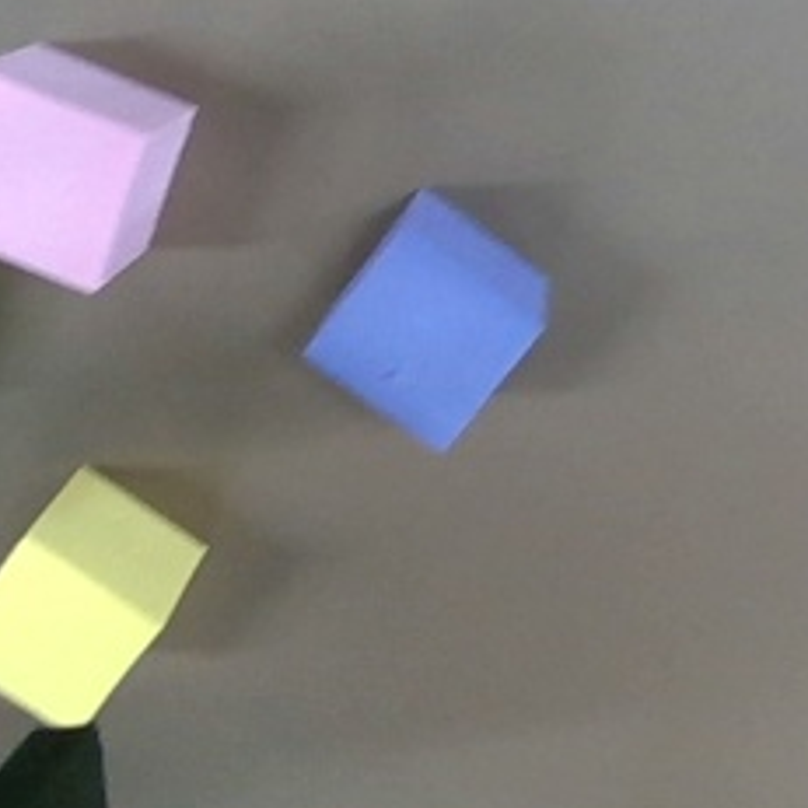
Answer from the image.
the yellow cube width estimate: 59 mm
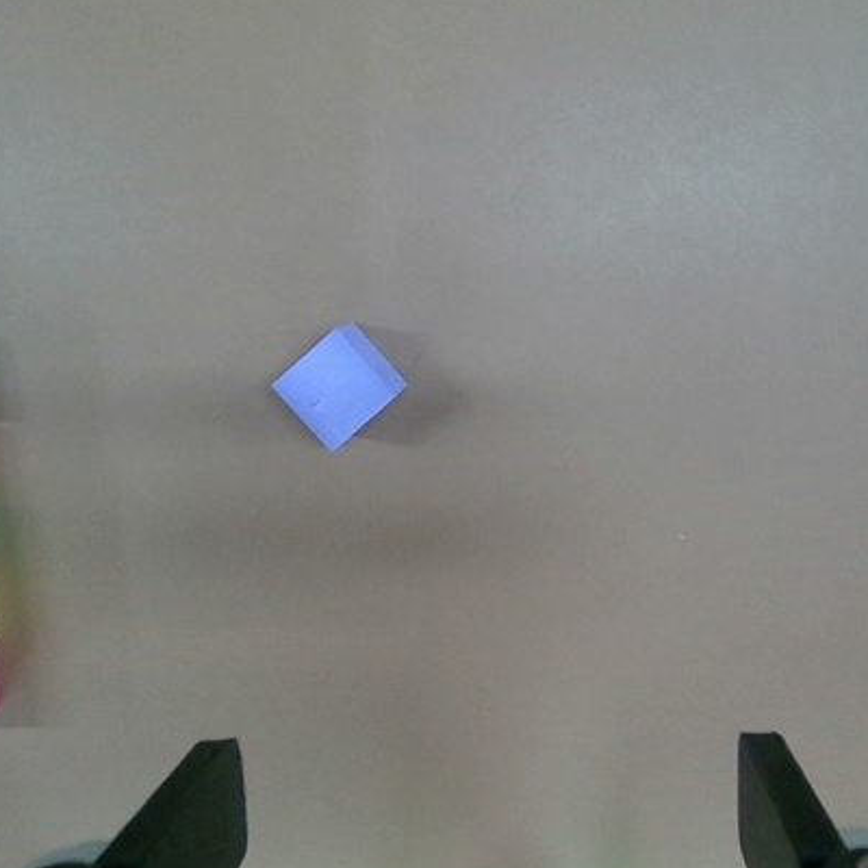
the purple cube at (x=341, y=380) width estimate: 70 mm
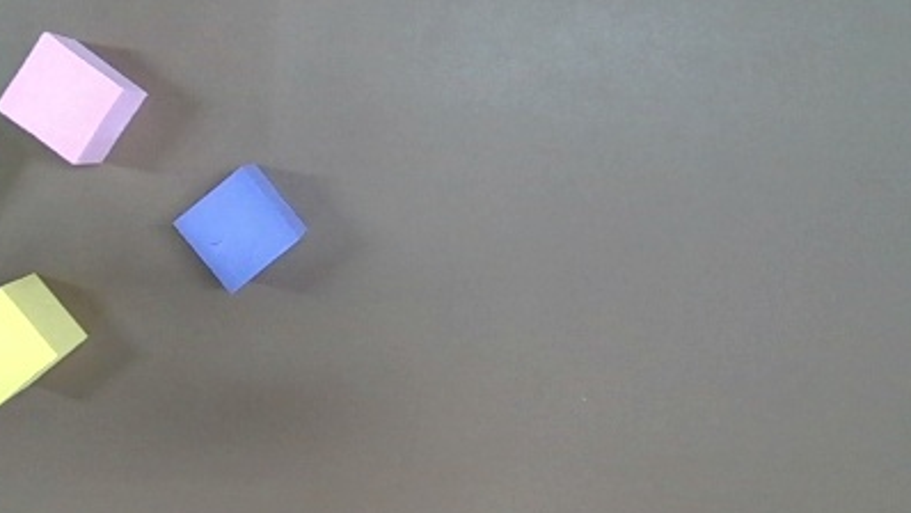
the pink block at (x=65, y=95) width estimate: 73 mm
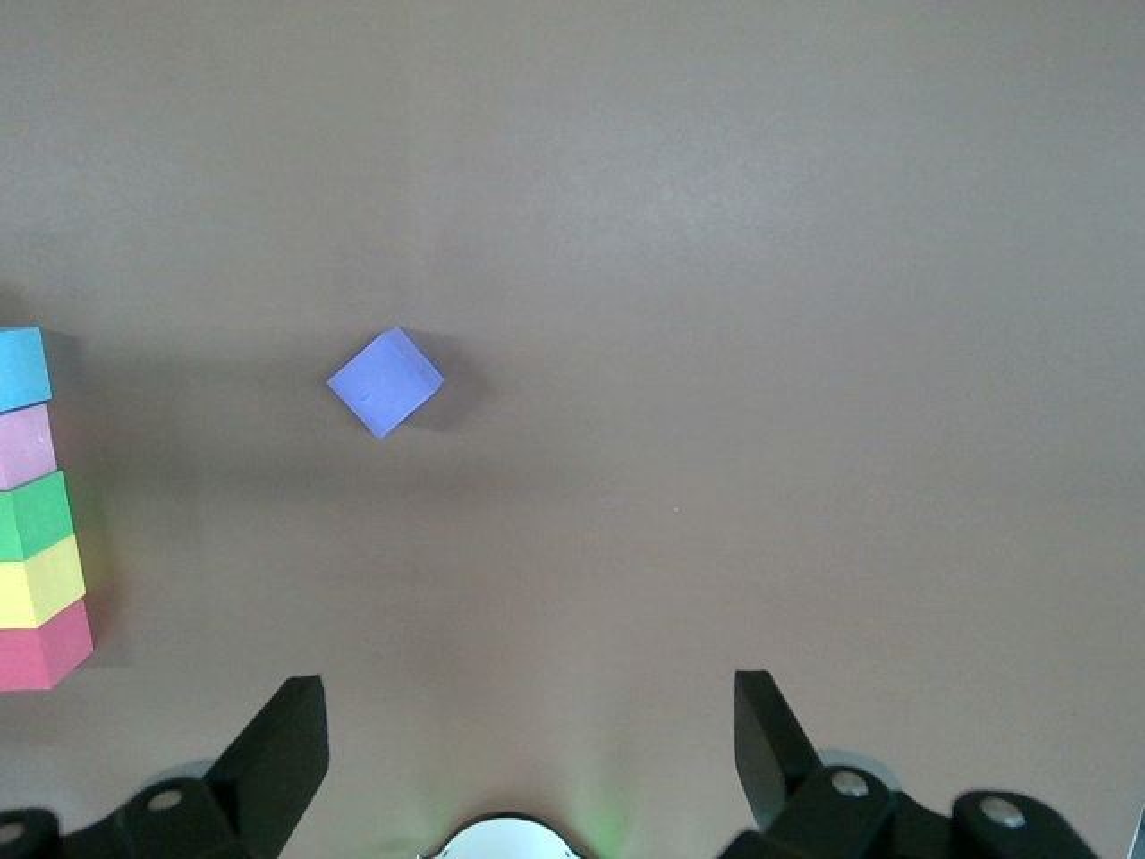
the light blue block at (x=387, y=380) width estimate: 69 mm
